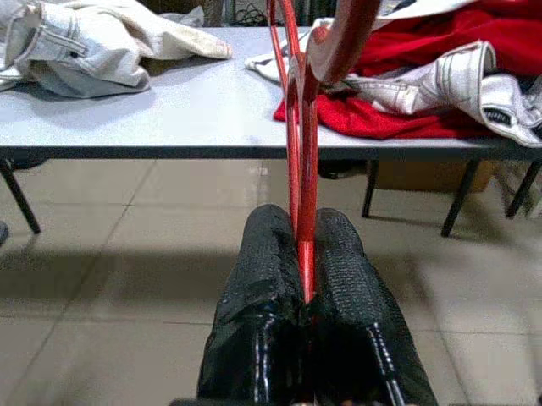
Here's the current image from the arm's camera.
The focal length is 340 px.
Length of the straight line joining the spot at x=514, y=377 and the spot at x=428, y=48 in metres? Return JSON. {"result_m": 0.912}
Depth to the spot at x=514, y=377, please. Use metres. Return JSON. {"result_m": 0.877}
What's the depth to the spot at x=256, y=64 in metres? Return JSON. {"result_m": 0.585}
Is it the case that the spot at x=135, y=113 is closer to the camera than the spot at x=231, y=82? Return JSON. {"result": true}
